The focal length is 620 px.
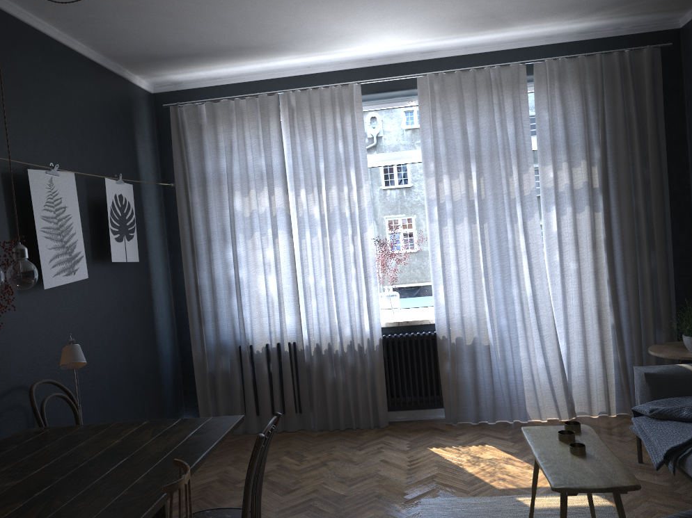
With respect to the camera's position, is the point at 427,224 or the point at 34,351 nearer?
the point at 34,351

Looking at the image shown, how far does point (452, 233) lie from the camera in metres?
4.89

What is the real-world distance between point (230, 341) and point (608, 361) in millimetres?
2995

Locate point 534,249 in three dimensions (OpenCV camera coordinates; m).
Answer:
(1.45, -0.07, 4.76)

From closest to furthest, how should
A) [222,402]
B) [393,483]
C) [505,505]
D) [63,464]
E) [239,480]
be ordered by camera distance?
[63,464], [505,505], [393,483], [239,480], [222,402]

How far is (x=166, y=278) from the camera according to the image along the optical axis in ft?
17.3

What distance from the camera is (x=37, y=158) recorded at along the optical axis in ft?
11.8

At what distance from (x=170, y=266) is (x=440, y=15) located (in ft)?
9.75

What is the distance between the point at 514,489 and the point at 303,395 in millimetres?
2022

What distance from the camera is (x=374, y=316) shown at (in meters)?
4.95

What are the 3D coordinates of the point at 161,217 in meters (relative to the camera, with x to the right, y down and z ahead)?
(-1.57, -0.36, 5.29)

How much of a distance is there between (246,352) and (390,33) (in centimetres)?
274

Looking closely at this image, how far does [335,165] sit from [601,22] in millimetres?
2280

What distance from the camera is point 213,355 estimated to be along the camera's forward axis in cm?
513

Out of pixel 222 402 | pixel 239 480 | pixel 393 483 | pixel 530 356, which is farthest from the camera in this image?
pixel 222 402

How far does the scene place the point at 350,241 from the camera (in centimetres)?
497

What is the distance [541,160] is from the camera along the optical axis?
479 centimetres

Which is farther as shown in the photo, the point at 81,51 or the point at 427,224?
the point at 427,224

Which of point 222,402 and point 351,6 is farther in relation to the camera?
point 222,402

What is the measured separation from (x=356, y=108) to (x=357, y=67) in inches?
16.4

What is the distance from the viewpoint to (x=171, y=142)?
5309 mm

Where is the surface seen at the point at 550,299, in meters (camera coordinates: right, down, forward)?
(1.59, 0.31, 4.80)

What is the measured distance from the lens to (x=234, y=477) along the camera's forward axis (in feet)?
13.6
